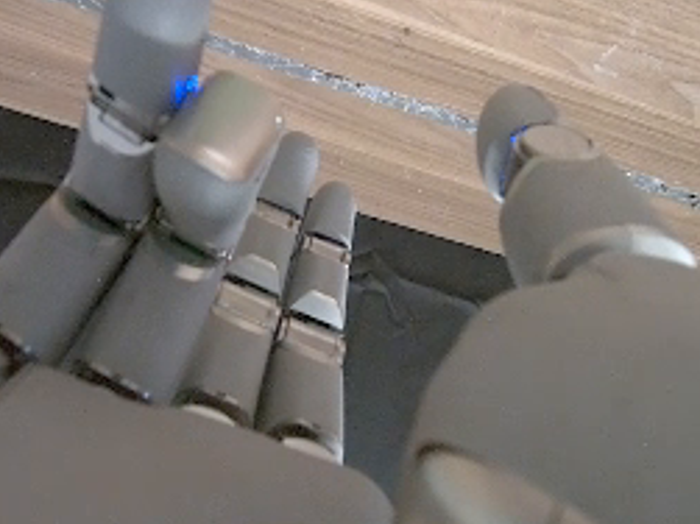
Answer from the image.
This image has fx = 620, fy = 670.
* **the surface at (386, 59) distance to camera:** 31.1 centimeters
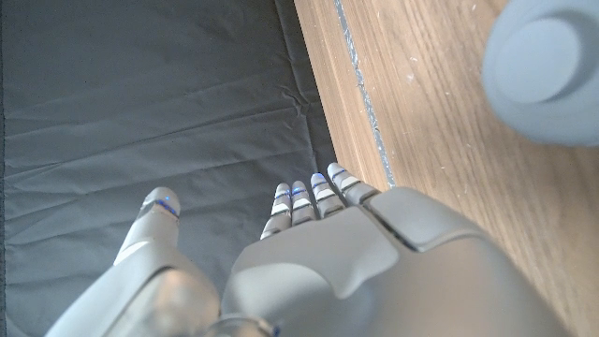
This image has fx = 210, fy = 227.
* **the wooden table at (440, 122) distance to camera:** 15.3 centimeters
